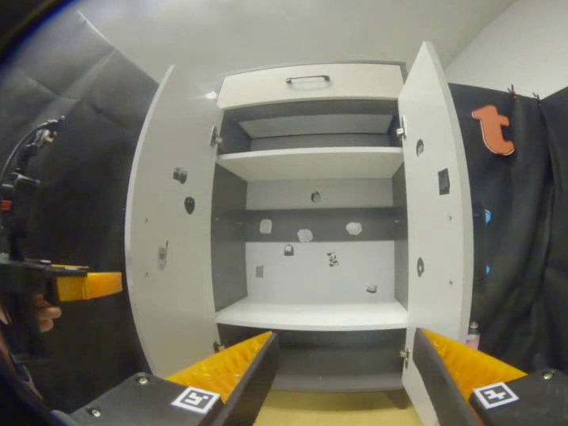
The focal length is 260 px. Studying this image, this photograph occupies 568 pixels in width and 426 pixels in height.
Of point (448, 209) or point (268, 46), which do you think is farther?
point (268, 46)

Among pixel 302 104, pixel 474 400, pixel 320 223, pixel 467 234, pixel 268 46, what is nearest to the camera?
pixel 474 400

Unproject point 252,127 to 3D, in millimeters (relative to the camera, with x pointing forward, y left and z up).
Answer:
(808, 118, 321)

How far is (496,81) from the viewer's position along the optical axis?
46.73 inches

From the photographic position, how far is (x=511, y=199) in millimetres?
751

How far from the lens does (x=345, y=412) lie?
0.46 m

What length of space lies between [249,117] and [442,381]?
2.625 ft

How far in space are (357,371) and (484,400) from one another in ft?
2.34

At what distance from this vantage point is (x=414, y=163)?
0.46 m

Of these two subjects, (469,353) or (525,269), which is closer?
(469,353)

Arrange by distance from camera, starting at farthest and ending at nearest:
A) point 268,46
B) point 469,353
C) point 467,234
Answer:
1. point 268,46
2. point 467,234
3. point 469,353

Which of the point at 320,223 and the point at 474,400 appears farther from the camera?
the point at 320,223

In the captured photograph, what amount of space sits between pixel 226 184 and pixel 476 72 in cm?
238.7

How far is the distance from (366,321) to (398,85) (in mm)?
709

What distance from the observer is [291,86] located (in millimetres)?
631

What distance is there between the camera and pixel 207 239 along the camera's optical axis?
0.60 meters

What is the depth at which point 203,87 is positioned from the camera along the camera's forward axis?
21.56 inches

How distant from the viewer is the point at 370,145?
2.725 ft

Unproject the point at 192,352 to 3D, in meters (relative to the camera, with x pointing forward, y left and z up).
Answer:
(0.434, 0.211, -0.316)

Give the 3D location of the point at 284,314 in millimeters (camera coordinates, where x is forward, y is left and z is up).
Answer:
(624, 10, -300)

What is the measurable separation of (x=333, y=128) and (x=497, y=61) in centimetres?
183.1

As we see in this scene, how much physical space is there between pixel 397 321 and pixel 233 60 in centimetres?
278.4

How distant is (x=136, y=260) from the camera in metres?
0.35
